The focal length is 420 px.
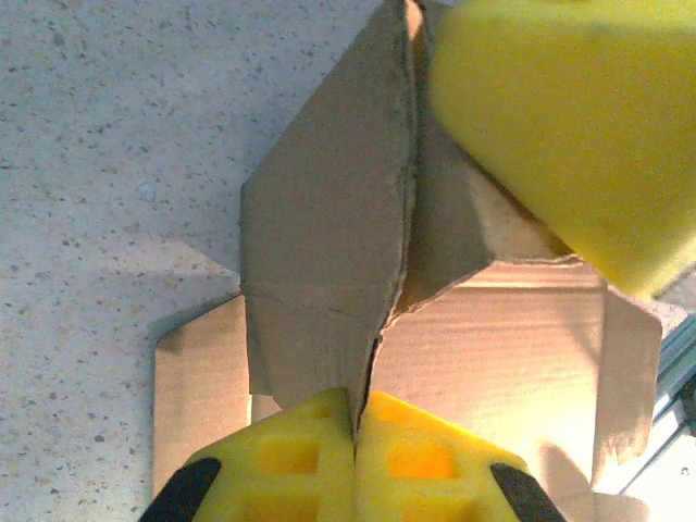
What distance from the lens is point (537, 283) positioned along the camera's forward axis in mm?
285

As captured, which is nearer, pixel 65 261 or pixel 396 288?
pixel 396 288

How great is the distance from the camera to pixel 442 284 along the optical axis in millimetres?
71

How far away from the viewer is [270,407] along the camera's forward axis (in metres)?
0.219

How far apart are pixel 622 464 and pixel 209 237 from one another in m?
0.357

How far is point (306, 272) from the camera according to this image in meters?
0.123

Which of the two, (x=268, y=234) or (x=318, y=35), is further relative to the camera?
(x=318, y=35)

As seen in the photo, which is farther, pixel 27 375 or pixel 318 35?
pixel 318 35

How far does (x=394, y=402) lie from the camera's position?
0.083m

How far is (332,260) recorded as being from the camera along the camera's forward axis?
10.3cm

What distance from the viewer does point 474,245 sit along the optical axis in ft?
0.205

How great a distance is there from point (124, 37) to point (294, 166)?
0.412 feet

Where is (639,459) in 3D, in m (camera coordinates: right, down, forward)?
(0.246, 0.168, 0.353)

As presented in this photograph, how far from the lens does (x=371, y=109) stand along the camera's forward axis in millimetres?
81

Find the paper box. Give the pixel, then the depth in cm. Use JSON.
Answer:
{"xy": [326, 239], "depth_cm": 10.6}

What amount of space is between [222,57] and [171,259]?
0.332ft

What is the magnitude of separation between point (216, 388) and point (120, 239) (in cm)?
8.5

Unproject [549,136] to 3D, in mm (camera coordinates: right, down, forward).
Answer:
(23, -14, 48)
